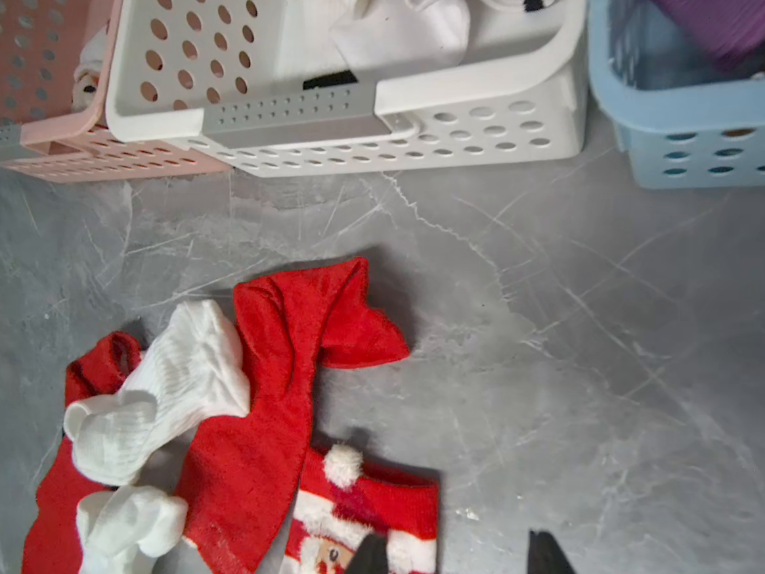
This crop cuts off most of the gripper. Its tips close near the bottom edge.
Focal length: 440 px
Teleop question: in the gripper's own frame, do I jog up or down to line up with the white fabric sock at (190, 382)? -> down
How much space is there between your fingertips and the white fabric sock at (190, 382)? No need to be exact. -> 8 in
